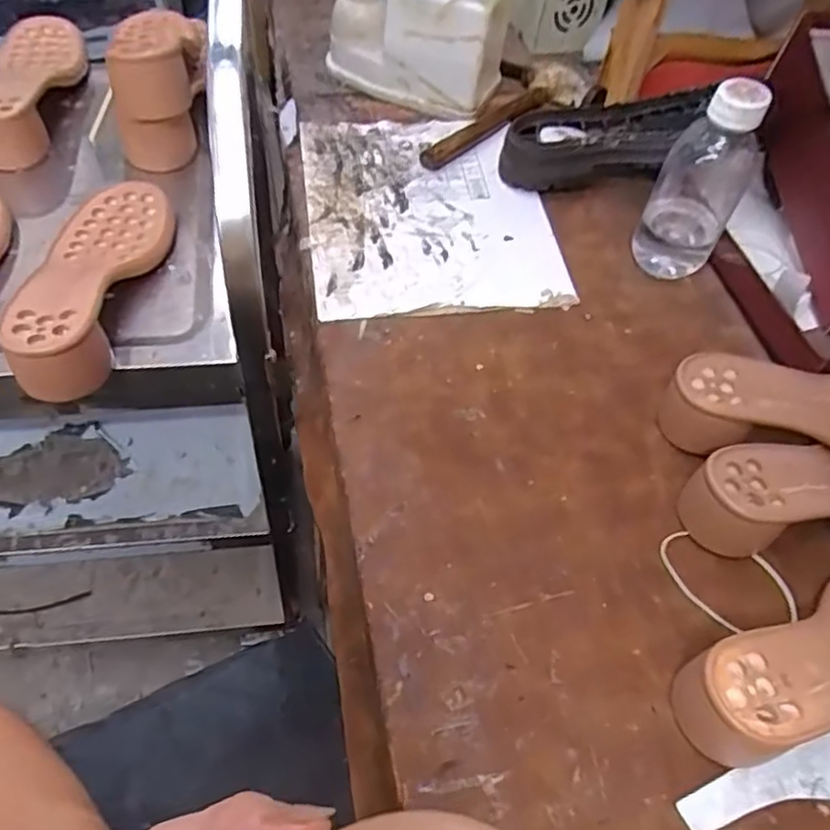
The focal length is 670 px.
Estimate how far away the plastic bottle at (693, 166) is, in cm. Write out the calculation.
Endpoints: (757, 80), (650, 277)
Actual size ≈ 19.1 cm
Apparent size = sqrt((757 - 650)^2 + (277 - 80)^2) = 224 px
Depth = focal length * actual size / apparent size = 670 * 19.1 / 224 = 57.1 cm
